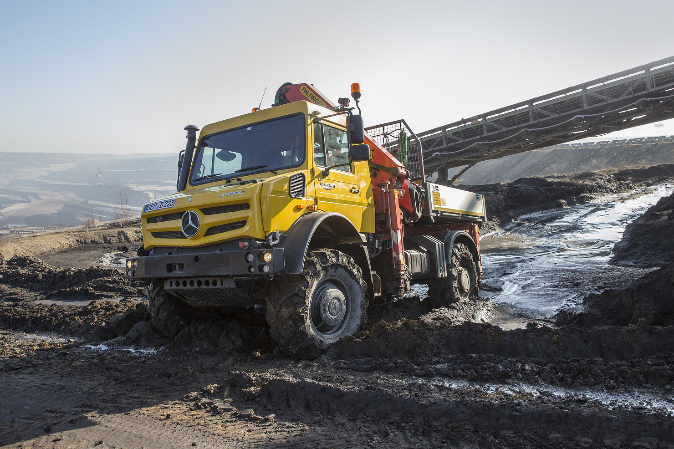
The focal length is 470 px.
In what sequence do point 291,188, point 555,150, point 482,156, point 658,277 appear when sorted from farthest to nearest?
point 555,150 > point 482,156 > point 658,277 > point 291,188

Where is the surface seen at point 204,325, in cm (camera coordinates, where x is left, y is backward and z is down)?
(167, -586, 126)

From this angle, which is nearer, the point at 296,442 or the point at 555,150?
the point at 296,442

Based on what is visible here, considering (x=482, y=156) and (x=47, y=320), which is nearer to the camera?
(x=47, y=320)

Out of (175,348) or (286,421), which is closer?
(286,421)

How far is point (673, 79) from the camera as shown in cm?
1786

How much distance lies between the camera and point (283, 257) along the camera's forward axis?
4.65m

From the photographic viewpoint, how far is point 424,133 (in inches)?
926

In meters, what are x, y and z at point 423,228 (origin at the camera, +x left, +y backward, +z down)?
(-1.57, -8.76, 0.07)

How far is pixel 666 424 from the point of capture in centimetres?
309

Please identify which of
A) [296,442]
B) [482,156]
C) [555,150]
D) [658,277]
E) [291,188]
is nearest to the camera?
[296,442]

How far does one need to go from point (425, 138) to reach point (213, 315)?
1943 centimetres

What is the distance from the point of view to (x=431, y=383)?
422 centimetres

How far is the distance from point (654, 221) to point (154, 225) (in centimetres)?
1284

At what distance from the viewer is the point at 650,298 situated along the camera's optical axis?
6.77 metres

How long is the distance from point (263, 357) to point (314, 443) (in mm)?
2153

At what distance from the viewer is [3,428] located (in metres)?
3.36

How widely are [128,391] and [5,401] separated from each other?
1.00m

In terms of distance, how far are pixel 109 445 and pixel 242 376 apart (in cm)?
132

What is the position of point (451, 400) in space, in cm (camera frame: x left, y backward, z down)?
(-86, -365, 133)

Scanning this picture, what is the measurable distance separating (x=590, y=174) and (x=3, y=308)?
93.0 ft

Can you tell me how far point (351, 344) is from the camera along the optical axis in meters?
5.18

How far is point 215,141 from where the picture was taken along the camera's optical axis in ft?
19.9
